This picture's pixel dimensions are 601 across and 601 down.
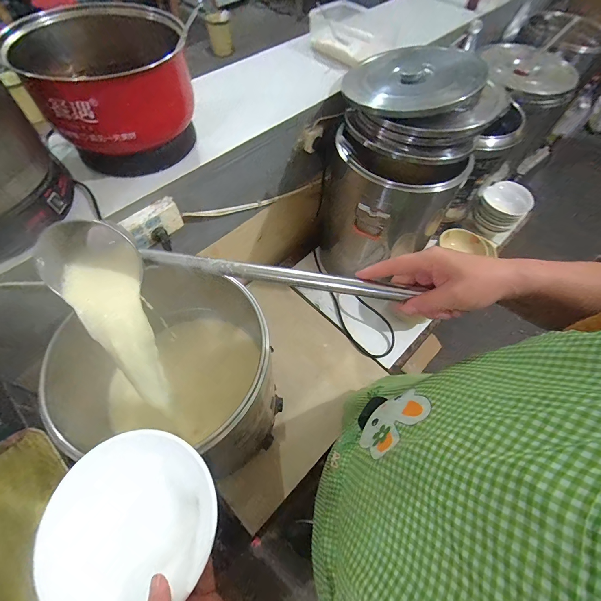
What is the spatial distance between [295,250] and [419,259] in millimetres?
978

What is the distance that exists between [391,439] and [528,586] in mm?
149

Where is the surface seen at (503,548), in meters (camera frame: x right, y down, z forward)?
(0.106, 0.129, 0.161)

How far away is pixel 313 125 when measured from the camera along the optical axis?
2.908 ft

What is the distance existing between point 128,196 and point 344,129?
0.58 m

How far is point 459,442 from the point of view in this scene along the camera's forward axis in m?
0.21

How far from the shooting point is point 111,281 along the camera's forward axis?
41.3 centimetres

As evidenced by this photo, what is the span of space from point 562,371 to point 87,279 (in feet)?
1.67

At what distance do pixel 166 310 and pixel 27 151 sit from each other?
37.5 cm

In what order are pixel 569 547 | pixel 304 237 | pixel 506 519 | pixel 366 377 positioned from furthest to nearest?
pixel 304 237 → pixel 366 377 → pixel 506 519 → pixel 569 547

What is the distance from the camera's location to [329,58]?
98.7 centimetres

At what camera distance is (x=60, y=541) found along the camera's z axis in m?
0.29

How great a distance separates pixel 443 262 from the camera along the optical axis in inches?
12.64

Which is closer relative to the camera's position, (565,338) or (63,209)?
(565,338)

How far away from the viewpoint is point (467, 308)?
1.069 ft

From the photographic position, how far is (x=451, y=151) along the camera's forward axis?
81.2 cm

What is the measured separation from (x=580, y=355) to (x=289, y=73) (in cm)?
120.3

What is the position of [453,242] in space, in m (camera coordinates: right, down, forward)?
(0.549, -0.206, 1.111)

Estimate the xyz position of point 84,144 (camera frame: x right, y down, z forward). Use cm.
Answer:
(-41.5, -30.0, 59.5)

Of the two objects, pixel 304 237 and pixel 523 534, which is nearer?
pixel 523 534

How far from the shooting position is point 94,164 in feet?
2.24

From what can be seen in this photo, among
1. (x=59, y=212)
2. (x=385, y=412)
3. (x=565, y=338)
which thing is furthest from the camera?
(x=59, y=212)

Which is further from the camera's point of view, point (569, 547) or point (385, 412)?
point (385, 412)
